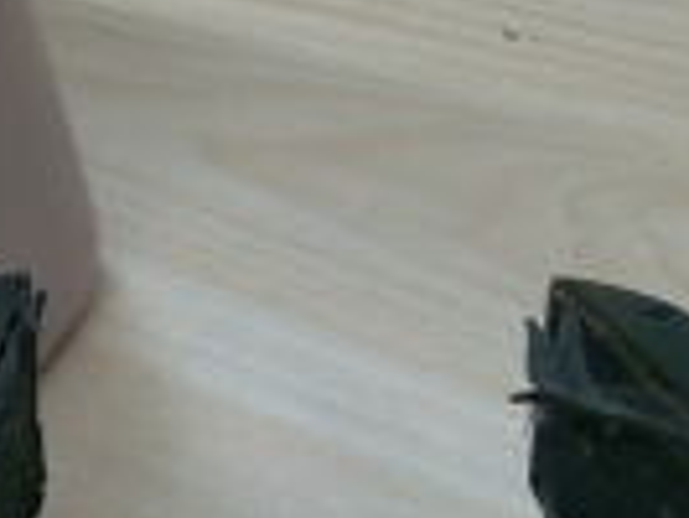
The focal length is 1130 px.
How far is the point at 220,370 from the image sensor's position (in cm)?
20.2

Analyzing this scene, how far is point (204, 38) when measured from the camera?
26.4cm

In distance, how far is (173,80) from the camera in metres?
0.254

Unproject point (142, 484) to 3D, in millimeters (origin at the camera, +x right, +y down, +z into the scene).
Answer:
(-35, 38, 188)

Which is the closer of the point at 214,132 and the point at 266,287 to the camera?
the point at 266,287

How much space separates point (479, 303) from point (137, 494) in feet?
0.232

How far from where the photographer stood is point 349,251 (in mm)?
219

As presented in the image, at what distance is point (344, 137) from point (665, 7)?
7.9 centimetres

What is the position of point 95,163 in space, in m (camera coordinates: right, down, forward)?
(-0.054, -0.021, 0.238)

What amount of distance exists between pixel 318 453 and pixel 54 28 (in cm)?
13.6

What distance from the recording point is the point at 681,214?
221mm

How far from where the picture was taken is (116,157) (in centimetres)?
23.9

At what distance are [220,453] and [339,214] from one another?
5.8cm

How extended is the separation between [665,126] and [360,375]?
85mm

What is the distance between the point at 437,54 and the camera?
0.255 m

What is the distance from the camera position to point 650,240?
0.715 feet

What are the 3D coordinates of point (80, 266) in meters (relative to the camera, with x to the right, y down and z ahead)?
(-0.048, 0.001, 0.199)

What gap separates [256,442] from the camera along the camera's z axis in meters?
0.192

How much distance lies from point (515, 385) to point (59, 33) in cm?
14.3
